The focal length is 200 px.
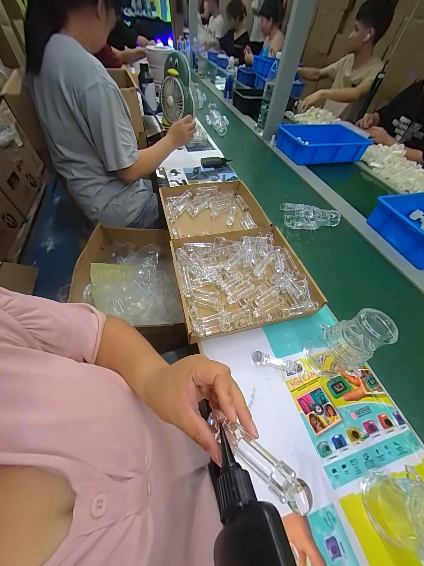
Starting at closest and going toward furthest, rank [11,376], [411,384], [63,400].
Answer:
[11,376]
[63,400]
[411,384]

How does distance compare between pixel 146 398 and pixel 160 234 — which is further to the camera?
pixel 160 234

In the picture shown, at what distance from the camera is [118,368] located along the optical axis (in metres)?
0.298

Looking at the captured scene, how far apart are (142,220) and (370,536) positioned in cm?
98.6

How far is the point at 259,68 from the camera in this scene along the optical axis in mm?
1991

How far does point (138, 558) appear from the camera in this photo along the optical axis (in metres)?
0.189

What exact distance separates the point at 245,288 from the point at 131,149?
0.630m

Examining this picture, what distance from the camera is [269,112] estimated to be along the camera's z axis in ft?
3.707

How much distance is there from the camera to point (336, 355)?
34.5 cm

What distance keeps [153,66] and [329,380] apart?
1983mm

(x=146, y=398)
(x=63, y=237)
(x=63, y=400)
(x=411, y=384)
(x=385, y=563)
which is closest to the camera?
(x=63, y=400)

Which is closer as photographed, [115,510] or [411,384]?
[115,510]

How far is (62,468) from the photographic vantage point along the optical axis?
0.177m

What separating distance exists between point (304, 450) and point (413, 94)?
6.546ft

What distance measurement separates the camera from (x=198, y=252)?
1.779 feet

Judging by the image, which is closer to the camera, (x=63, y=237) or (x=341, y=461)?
(x=341, y=461)

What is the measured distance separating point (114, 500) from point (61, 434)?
8.2 centimetres

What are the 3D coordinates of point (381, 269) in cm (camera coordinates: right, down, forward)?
(61.7, -5.0, 73.3)

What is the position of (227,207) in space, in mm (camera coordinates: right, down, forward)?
(53, -259, 693)

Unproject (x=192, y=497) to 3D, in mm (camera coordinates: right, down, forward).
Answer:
(-34, 369, 348)

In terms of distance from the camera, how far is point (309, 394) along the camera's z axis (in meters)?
0.386

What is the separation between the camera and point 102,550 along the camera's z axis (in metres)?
0.168

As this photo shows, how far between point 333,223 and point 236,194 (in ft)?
1.190
